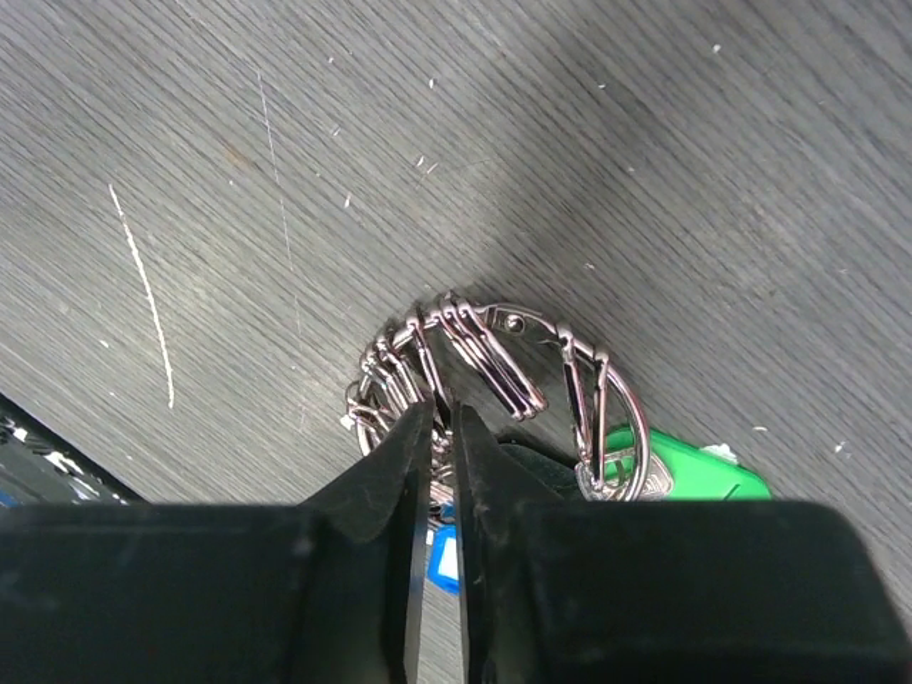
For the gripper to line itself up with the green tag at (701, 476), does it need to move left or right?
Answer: Right.
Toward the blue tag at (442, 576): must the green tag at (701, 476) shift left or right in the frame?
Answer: Left.
